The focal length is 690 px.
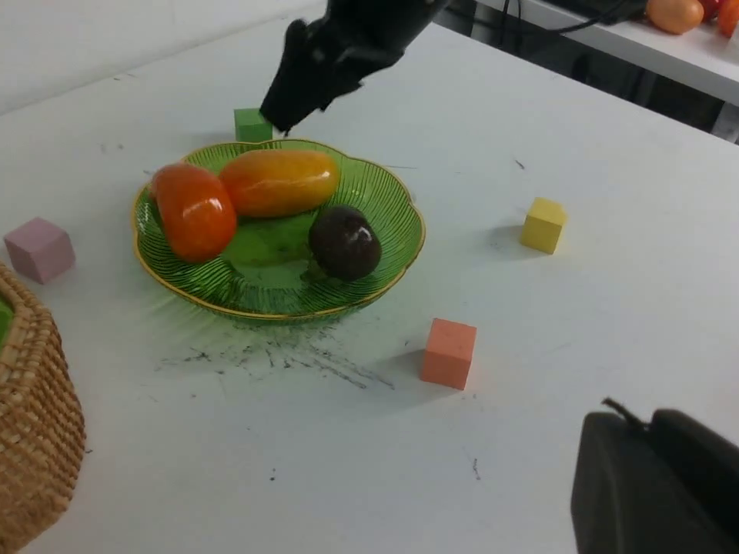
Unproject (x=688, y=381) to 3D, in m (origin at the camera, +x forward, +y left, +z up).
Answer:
(0.545, -0.249, -0.081)

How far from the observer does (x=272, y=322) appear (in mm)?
557

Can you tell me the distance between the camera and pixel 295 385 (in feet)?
1.721

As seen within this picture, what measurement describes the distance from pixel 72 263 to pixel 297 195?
0.200 meters

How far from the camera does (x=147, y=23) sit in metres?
0.844

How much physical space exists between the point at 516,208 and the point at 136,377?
400 mm

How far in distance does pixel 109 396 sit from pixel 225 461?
102 millimetres

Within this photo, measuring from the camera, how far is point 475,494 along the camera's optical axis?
469 mm

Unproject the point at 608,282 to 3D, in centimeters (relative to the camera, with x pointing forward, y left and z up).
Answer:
(62.9, -21.6, -0.5)

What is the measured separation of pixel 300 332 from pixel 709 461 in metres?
0.471

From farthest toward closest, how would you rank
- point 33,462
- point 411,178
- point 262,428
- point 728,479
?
point 411,178 > point 262,428 > point 33,462 > point 728,479

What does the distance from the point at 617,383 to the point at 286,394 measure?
255 millimetres

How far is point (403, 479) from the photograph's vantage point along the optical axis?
1.557 ft

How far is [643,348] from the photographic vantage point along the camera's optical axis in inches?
22.40

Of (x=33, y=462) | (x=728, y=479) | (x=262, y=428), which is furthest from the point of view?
(x=262, y=428)

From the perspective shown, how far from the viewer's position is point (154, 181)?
0.605 metres

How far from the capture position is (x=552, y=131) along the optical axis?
2.727 feet

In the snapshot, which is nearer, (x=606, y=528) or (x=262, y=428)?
(x=606, y=528)

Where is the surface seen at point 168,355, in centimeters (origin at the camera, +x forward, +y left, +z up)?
(52.9, 15.3, -6.0)

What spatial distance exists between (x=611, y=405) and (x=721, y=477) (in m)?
0.459

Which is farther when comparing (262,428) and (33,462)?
(262,428)

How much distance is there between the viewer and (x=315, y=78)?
1.516 feet

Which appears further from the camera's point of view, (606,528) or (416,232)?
(416,232)
